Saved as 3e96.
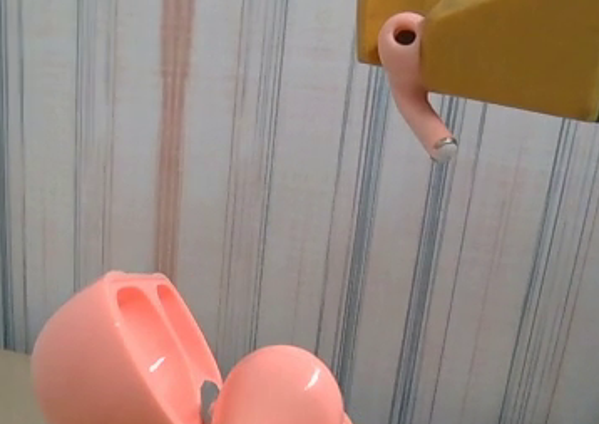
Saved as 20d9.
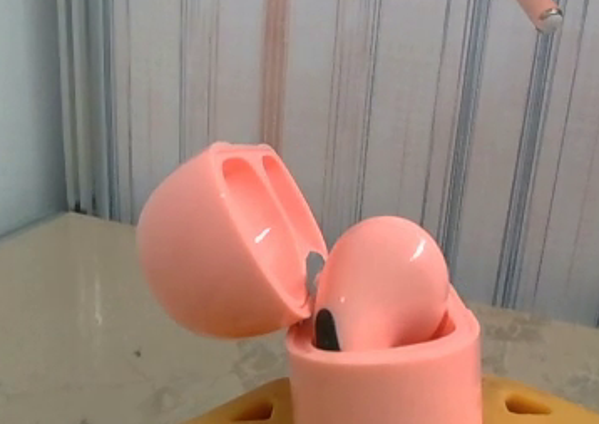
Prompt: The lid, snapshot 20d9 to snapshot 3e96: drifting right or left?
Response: left

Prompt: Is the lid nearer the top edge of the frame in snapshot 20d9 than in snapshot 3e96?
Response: yes

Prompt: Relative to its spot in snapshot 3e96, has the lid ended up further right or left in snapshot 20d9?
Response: right

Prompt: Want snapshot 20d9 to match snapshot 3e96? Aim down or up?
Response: up

